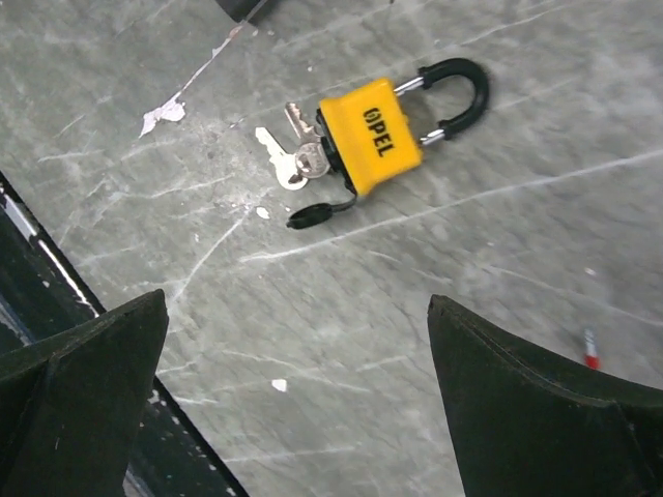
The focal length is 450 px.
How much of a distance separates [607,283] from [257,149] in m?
0.193

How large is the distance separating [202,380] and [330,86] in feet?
0.652

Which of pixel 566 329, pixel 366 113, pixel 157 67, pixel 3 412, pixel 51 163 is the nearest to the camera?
pixel 3 412

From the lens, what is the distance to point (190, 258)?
0.275 meters

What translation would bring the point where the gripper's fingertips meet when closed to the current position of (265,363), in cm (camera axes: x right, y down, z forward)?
(-2.9, 5.3, 12.8)

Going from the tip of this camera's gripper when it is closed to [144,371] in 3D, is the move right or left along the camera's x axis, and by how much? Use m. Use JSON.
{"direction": "left", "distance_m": 0.043}

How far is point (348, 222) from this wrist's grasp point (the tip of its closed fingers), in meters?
0.106

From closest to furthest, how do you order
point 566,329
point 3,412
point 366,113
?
1. point 3,412
2. point 366,113
3. point 566,329

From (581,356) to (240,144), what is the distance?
8.39 inches

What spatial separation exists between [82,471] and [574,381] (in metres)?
0.100

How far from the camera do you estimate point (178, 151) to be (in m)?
0.262

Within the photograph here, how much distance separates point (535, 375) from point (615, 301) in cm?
17.5

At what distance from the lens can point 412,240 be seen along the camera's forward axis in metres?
0.241

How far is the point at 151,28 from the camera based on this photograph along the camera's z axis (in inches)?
9.87

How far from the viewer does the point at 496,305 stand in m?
0.238

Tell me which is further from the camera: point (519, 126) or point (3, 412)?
point (519, 126)

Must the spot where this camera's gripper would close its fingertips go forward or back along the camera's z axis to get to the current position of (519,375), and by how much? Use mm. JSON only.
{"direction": "back", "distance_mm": 64}

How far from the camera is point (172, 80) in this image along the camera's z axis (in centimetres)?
25.4

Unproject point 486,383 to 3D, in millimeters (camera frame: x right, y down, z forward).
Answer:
(34, 30, 100)

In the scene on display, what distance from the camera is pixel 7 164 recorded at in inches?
11.54

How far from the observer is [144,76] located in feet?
0.845

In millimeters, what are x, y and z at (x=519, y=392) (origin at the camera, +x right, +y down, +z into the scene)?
(35, 27, 84)

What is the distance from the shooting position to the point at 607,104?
0.209 m

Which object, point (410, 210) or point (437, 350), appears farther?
point (410, 210)

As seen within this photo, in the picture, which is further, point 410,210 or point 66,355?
point 410,210

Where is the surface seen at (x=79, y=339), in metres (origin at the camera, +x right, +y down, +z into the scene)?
(-0.057, 0.020, 0.098)

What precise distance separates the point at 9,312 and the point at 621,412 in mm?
373
